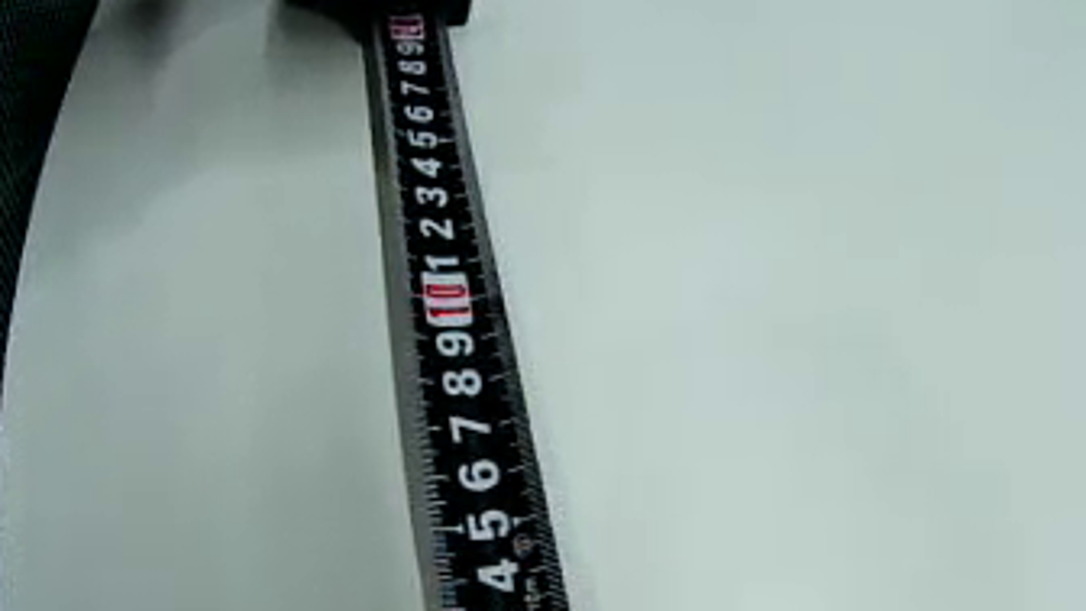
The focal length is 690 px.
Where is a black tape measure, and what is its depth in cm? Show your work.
Pixel: (483, 522)
Edge pixels: (405, 418), (522, 393)
Size in the image = √((522 - 405)² + (418 - 393)²) = 120 px
Physical size ≈ 2.3 cm
Depth = focal length × physical size / size in the image = 690 × 2.3 / 120 = 13.2 cm
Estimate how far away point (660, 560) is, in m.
0.140
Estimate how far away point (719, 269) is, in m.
0.162
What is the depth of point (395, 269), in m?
0.150
